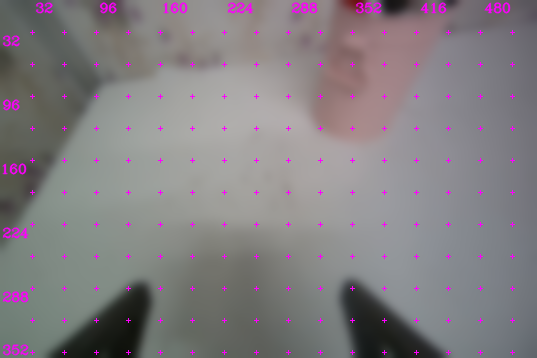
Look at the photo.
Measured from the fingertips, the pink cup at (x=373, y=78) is 0.19 meters away.
